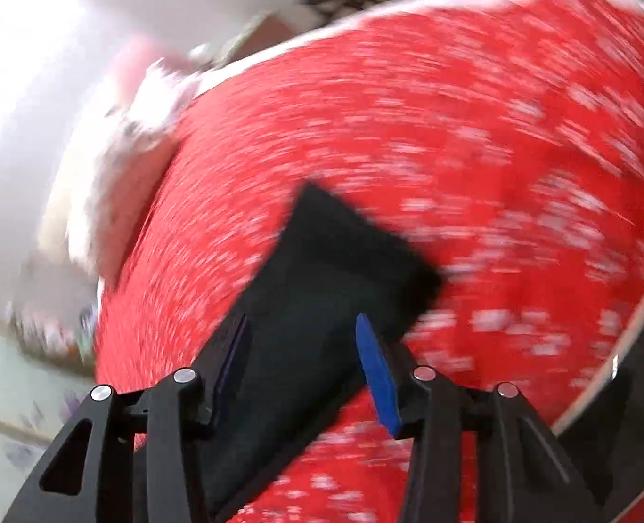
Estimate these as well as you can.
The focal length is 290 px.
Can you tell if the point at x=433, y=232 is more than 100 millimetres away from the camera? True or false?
true
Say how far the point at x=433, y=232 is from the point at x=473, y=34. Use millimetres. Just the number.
191
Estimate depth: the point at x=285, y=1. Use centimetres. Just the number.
123.4
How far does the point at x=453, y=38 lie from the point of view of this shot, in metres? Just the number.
0.185
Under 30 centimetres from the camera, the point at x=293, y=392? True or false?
true
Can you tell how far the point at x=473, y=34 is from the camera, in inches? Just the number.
6.6
